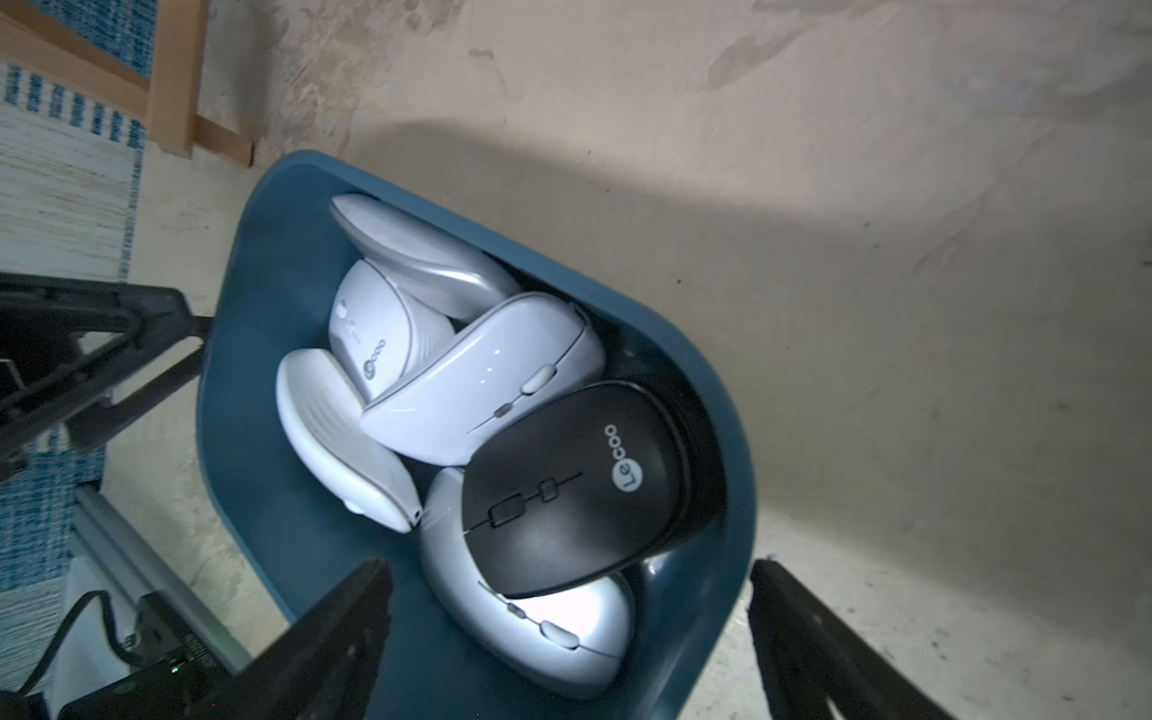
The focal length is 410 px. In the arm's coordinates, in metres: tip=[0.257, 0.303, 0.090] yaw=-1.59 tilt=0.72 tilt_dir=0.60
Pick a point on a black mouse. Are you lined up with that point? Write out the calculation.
Black mouse: at (579, 486)
Spot straight below the gripper: (618, 546)
Error right in the image: about -0.011 m
Error up in the image: about 0.016 m
Image right, in the arm's axes = (cos(yaw), sin(yaw)) = (cos(-1.59), sin(-1.59)) = (-0.019, -1.000)
Image up, in the arm's axes = (-sin(yaw), cos(yaw)) = (1.000, -0.019)
Move = error right * image right + error up * image up = -0.011 * (-0.019, -1.000) + 0.016 * (1.000, -0.019) = (0.016, 0.011) m
Goal = tip + move = (0.257, 0.303) + (0.016, 0.011) = (0.273, 0.314) m
Distance to move = sqrt(0.016^2 + 0.011^2) = 0.019 m
Lined up (within 0.02 m)? 0.019 < 0.02, so yes
